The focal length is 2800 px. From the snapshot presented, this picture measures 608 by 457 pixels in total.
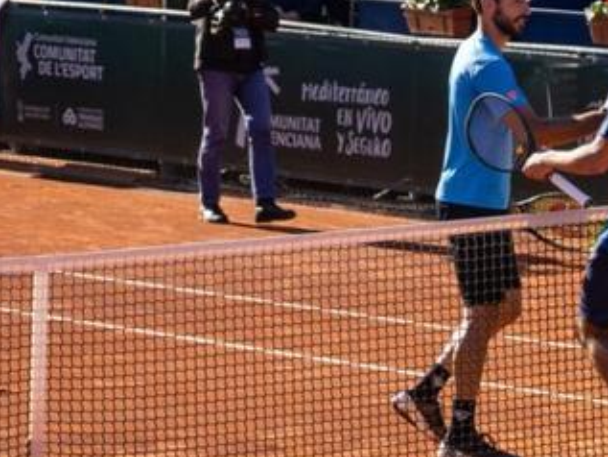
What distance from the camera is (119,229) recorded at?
63.8 ft

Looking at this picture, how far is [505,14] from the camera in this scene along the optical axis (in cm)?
1161

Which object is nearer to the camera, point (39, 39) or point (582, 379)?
point (582, 379)

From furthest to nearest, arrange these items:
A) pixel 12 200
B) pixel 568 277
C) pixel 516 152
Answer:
pixel 12 200
pixel 568 277
pixel 516 152

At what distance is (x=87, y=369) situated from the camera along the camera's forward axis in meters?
13.9

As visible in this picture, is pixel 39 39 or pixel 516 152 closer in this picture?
pixel 516 152

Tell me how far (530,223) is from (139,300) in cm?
507

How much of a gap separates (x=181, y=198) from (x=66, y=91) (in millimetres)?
2141

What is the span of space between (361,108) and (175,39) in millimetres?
1996

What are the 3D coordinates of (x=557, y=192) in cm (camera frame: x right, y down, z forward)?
(170, -24, 1885)

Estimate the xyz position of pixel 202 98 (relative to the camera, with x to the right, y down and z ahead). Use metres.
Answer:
(-0.76, -0.96, 20.99)

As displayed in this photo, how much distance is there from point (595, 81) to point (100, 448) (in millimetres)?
8037

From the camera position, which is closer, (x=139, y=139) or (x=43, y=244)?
(x=43, y=244)

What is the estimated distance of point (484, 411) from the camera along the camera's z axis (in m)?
13.0

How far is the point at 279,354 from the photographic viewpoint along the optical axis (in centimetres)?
1421

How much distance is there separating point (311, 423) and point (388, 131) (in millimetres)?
8237

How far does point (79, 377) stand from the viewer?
44.5ft

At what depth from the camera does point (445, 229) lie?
1126cm

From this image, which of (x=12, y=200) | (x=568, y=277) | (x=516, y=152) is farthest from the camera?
(x=12, y=200)

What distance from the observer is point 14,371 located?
1388cm

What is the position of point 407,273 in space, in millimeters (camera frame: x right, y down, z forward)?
(642, 280, 17434)

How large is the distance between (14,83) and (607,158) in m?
13.1

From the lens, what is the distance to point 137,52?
2242 cm
